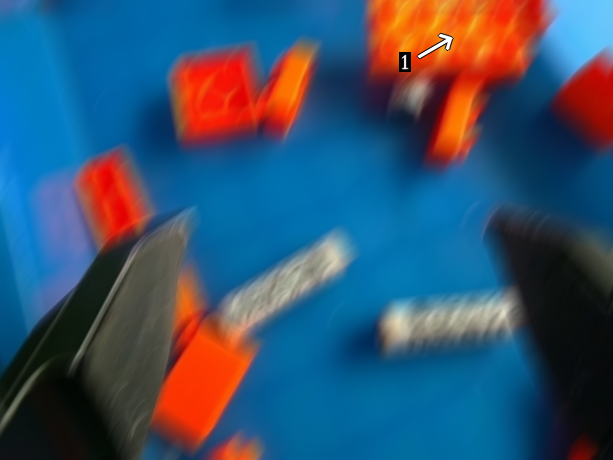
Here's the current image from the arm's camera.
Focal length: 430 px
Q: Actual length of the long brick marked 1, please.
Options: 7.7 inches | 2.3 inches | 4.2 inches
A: 2.3 inches
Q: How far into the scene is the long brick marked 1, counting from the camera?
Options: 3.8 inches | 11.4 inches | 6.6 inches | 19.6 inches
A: 6.6 inches
